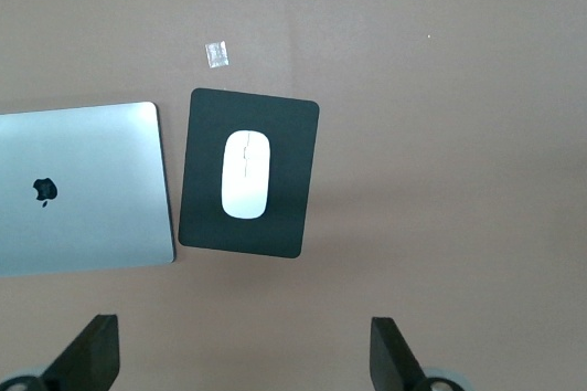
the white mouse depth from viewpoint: 55.0 centimeters
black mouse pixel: not in the image
